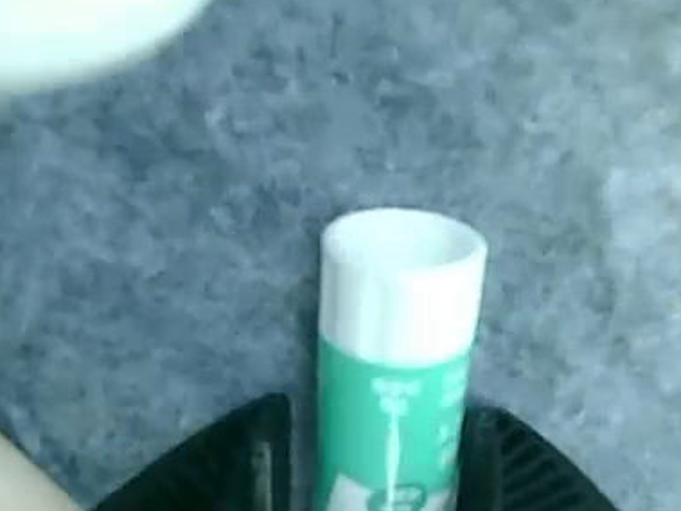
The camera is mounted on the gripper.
what depth is the glue stick at column 399, row 299 at
Report lengths in centimetres.
=> 9.4 cm
So how far away from us is the spot at pixel column 635, row 292 in this picture? Report lengths in centimetres.
=> 10.8 cm
what is distance of the spot at pixel column 178, row 429 to the camera
Report lengths in centimetres.
=> 12.0 cm
Distance from the glue stick at column 399, row 299 to the spot at pixel column 8, row 310? Report lengths in centimetres.
=> 5.6 cm
Given 30 cm, is the spot at pixel column 430, row 197 nearer the camera than that?
=> yep
